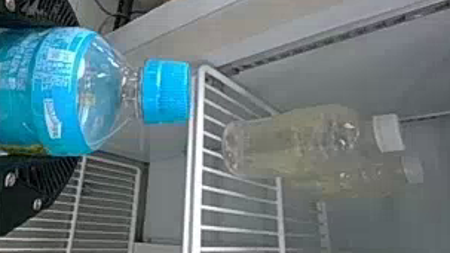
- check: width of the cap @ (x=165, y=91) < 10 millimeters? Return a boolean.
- false
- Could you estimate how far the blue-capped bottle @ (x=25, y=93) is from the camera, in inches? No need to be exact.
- 5 inches from the camera.
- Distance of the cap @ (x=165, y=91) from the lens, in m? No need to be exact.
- About 0.16 meters from the camera.
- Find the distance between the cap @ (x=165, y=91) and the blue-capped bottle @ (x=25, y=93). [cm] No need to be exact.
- Estimated: 6 centimeters.
